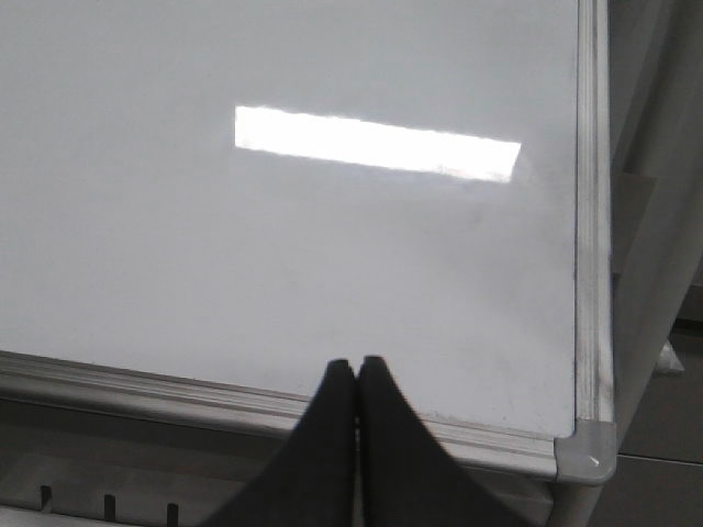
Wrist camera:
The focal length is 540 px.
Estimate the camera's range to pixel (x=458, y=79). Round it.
about 33 centimetres
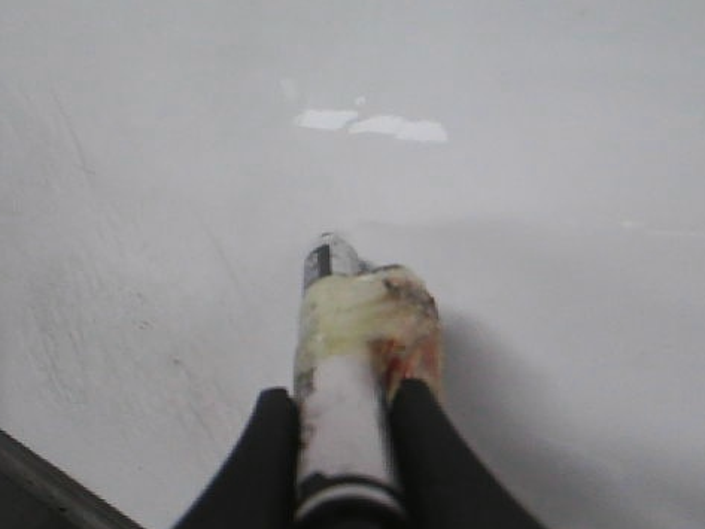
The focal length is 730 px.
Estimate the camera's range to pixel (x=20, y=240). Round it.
about 32 centimetres
